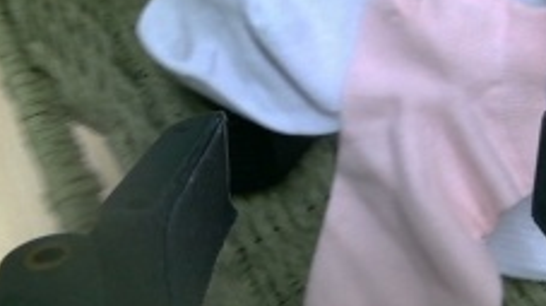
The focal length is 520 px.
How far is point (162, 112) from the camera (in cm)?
24.3
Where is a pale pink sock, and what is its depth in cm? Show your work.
Position in the image: (450, 63)
Opposite edges: (337, 177), (505, 208)
Size in pixels = sqrt((505 - 337)^2 + (208 - 177)^2) = 171 px
Actual size: about 6.6 cm
Depth = focal length * actual size / size in pixels = 520 * 6.6 / 171 = 20.1 cm
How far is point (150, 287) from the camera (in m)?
0.07
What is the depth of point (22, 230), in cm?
24.3
